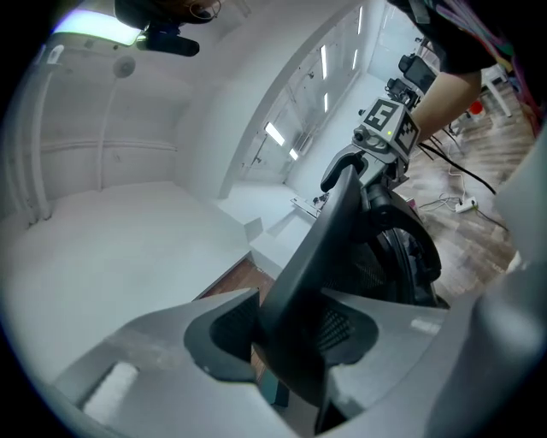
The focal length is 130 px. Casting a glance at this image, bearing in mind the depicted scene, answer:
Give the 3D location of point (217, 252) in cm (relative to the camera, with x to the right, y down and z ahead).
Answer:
(-56.3, 29.6, 114.6)

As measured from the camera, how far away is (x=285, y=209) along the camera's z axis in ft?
10.940

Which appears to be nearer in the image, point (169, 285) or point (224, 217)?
point (169, 285)

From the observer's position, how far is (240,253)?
129.7 centimetres

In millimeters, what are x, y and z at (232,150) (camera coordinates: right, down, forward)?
(-488, -785, 1260)

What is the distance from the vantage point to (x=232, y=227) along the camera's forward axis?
1372mm

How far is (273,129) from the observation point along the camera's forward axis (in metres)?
2.546

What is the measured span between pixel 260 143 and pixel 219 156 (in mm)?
2046

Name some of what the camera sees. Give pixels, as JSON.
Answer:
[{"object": "rail", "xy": [329, 230]}]

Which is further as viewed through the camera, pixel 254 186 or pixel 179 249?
pixel 254 186

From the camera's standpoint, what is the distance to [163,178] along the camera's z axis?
151.9cm

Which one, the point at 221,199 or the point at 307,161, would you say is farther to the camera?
the point at 307,161

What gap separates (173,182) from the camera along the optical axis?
1633 millimetres

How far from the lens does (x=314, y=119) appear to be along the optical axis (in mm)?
4509

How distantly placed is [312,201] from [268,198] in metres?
3.096

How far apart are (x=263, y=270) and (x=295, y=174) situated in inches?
204.41

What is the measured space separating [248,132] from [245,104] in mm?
313

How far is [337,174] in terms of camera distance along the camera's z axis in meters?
0.241
